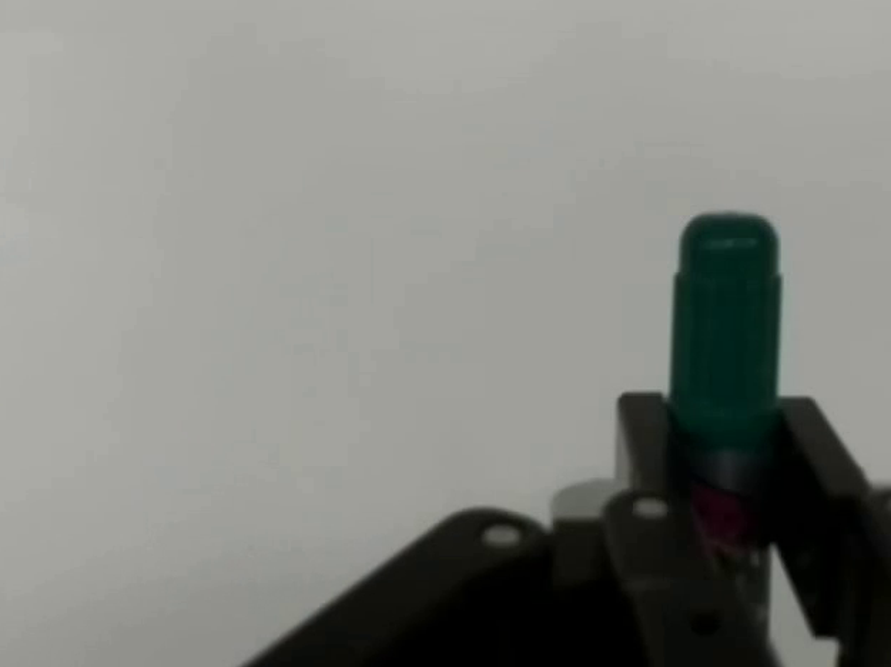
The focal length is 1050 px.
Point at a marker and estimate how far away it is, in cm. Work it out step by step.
Pixel: (730, 285)
Edge pixels: (671, 414), (777, 417)
Span in the image = sqrt((777 - 671)^2 + (417 - 414)^2) = 106 px
True span ≈ 1.6 cm
Distance = focal length * true span / span in the image = 1050 * 1.6 / 106 = 15.8 cm
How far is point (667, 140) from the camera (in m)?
0.31
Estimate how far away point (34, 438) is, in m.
0.32
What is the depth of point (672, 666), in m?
0.09
